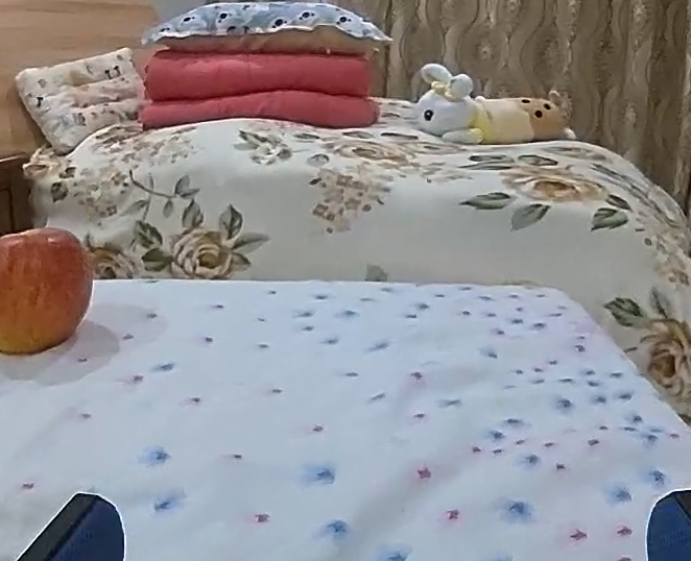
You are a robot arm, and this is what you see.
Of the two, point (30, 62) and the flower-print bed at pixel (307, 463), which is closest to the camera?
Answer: The flower-print bed at pixel (307, 463)
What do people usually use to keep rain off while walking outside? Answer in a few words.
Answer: An umbrella or raincoat
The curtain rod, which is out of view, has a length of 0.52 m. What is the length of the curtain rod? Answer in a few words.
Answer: 0.52 m
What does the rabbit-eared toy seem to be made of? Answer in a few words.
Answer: Soft plush fabric
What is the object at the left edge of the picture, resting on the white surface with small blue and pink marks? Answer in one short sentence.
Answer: It is a red apple.
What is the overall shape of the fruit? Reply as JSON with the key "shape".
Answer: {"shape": "round"}
